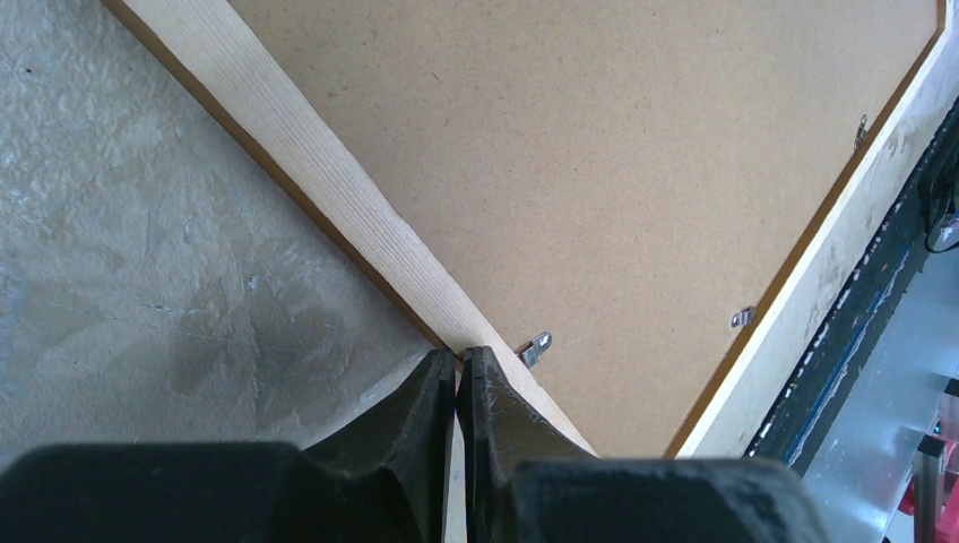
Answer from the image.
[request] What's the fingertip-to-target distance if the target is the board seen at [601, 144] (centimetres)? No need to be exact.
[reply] 9 cm
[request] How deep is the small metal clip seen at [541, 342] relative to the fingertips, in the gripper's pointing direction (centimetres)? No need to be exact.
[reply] 2 cm
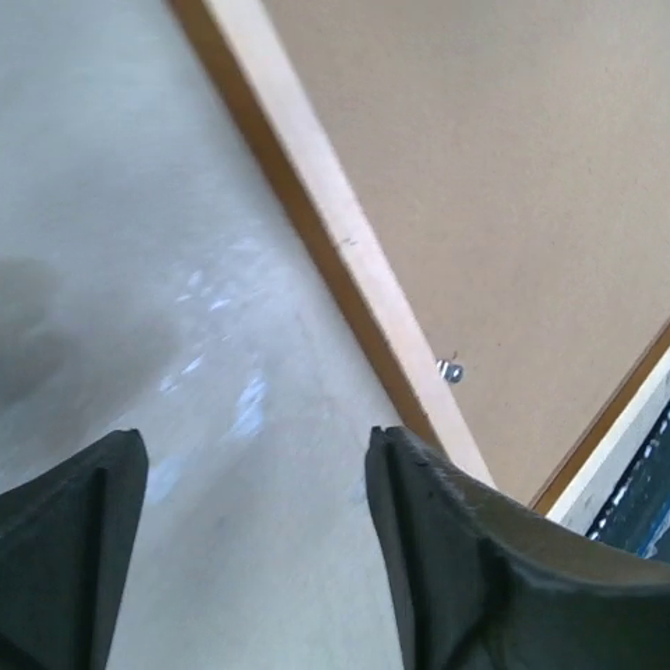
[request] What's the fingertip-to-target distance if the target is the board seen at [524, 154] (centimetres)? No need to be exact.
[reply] 18 cm
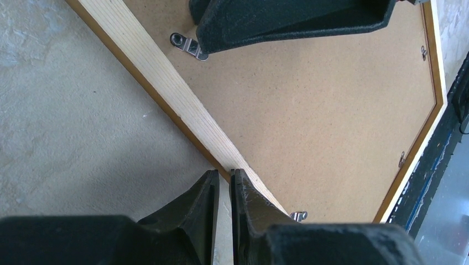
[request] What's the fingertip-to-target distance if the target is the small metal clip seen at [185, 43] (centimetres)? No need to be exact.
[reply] 8 cm
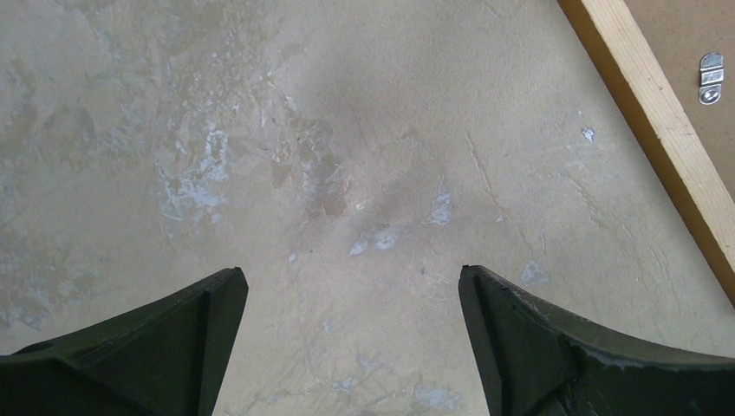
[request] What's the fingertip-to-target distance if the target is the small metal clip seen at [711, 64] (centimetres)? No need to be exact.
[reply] 20 cm
